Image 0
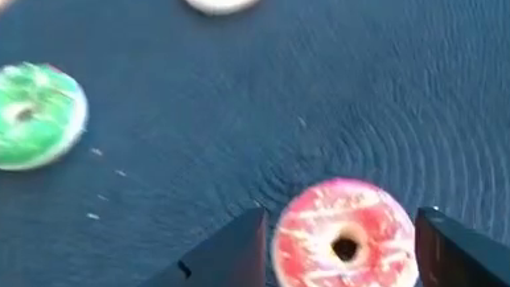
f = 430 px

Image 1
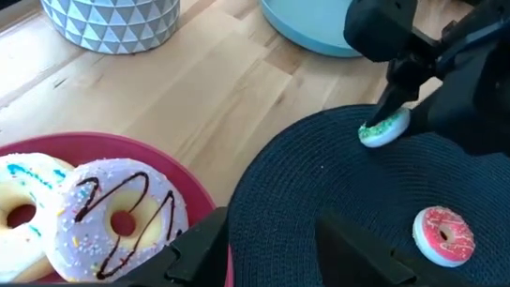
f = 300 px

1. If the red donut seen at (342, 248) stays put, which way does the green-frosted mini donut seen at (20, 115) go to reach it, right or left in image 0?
Right.
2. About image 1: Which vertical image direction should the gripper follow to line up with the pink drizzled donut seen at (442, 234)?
Down.
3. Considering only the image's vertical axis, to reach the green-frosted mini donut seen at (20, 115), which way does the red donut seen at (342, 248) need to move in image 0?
Up.
